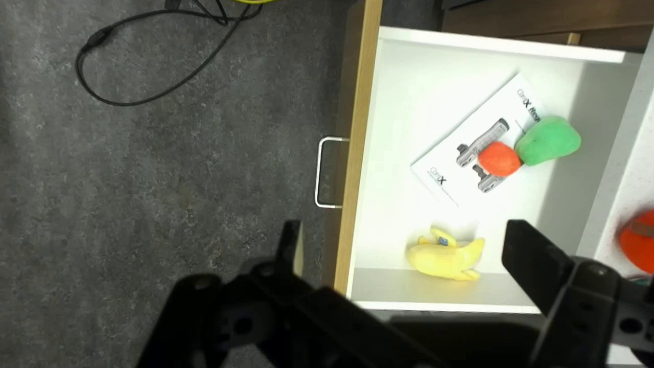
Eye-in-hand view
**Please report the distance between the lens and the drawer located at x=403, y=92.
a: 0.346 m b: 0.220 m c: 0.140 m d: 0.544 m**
d

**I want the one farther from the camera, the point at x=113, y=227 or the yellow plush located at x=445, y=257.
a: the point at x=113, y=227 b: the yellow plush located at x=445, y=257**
a

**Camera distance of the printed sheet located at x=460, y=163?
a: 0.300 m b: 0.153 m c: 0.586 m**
c

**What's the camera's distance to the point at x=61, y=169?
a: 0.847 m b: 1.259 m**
b

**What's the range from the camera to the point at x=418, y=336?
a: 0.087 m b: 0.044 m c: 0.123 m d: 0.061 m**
a

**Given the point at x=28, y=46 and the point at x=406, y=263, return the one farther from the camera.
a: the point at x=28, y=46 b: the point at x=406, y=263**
a

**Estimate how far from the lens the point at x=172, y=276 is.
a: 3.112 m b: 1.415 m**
b

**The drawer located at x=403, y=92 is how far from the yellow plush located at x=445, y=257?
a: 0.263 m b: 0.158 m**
a

